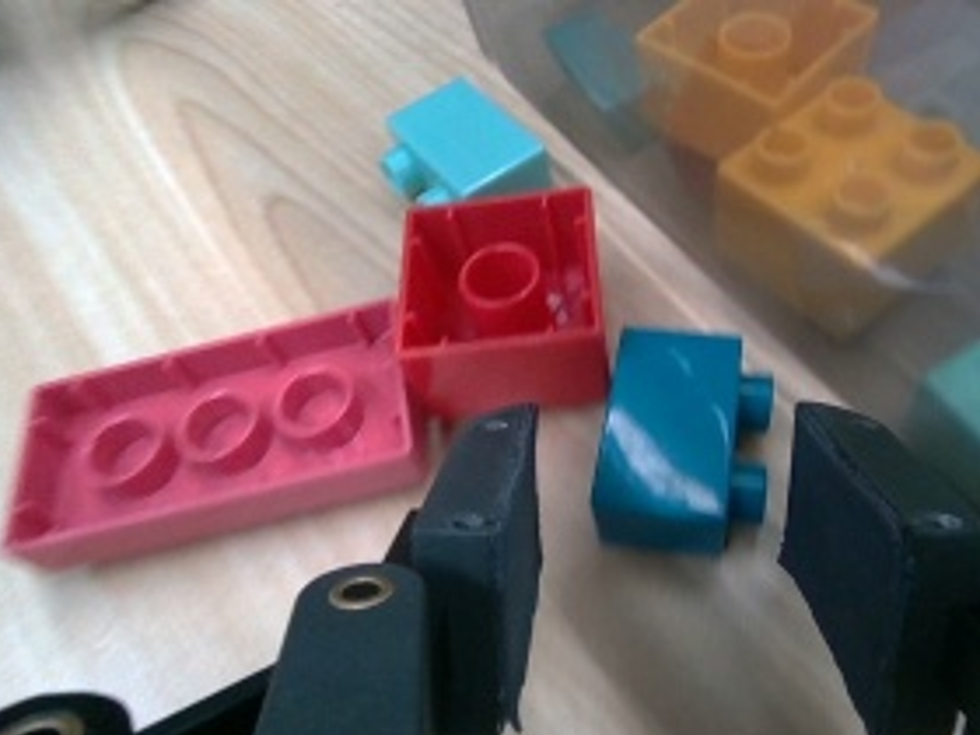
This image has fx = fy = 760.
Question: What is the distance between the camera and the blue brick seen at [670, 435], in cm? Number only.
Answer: 11.0

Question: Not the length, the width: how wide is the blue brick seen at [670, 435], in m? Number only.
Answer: 0.020

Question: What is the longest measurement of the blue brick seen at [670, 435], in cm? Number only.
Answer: 3.4

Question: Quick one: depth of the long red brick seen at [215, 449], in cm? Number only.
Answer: 12.4

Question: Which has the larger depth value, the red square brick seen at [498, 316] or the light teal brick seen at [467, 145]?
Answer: light teal brick

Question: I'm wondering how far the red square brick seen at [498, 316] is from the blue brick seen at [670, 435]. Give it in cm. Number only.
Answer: 3.3

